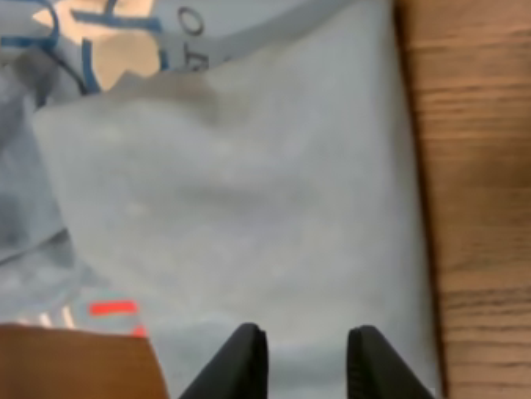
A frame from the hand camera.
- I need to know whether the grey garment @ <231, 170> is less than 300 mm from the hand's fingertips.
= yep
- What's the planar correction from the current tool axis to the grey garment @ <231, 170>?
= left 32 mm, down 22 mm
